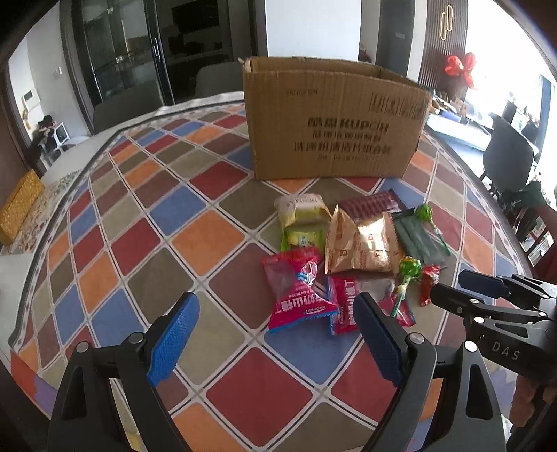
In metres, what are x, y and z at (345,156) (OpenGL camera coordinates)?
(0.090, 0.103, -0.251)

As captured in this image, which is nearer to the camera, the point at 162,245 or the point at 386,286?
the point at 386,286

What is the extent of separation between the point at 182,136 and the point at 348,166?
0.352 metres

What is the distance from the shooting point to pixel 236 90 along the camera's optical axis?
0.585 m

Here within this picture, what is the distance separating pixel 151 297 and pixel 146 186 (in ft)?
0.657

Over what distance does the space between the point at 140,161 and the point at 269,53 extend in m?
1.169

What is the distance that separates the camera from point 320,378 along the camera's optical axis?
0.475ft

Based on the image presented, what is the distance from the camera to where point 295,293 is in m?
0.163

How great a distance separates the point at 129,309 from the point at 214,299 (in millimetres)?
102

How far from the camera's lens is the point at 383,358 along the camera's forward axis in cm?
6.9

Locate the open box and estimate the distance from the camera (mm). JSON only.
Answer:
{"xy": [334, 118], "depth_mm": 206}

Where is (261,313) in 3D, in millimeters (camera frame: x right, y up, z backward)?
(-13, -68, -182)

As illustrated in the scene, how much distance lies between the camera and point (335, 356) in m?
0.156

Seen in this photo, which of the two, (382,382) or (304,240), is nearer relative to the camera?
(382,382)

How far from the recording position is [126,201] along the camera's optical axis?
28.3 centimetres

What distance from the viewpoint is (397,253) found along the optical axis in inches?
7.78

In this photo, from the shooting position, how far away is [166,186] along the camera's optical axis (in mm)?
293

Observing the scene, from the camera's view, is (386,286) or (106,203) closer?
(386,286)
